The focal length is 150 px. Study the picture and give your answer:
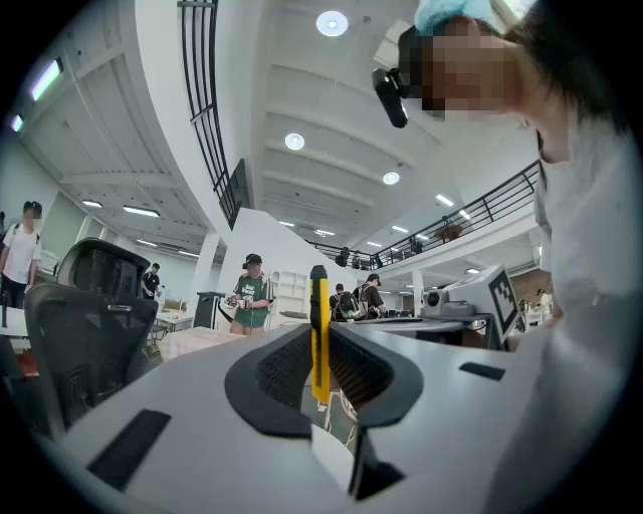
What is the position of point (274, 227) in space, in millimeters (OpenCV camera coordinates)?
(-1233, -710, 4159)

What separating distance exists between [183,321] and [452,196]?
295.18 inches

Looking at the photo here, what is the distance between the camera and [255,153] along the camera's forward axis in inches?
145.42

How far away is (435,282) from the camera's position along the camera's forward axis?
4.675m

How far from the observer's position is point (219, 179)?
2.634 m

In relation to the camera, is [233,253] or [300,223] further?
[300,223]

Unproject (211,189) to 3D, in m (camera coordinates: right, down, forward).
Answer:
(-1.906, -1.130, 2.257)

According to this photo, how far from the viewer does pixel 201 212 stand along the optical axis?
2193 millimetres

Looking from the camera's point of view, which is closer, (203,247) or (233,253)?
(203,247)

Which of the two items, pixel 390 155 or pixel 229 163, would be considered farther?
pixel 390 155

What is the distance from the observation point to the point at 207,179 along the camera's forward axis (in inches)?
80.26

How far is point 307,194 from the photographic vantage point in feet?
17.728

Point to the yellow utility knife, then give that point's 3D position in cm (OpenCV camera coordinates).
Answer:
[318,336], at (0.0, 6.3, 10.4)

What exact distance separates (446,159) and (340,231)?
16.134ft

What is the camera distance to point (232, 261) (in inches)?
135.78

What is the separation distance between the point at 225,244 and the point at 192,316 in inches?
73.60

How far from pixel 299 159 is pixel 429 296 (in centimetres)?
506.6

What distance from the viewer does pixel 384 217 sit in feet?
18.222
